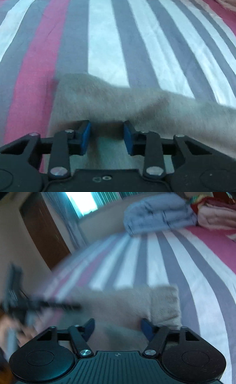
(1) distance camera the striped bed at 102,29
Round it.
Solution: Roughly 29 centimetres.
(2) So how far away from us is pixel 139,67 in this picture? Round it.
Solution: Roughly 25 centimetres.
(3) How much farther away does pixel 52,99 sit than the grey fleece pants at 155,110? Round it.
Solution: Roughly 4 centimetres.
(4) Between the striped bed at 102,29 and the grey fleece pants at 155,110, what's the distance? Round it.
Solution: Roughly 21 centimetres.
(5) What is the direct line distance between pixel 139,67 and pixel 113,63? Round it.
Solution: Roughly 4 centimetres.
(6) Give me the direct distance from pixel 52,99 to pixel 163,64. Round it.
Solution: Roughly 18 centimetres.
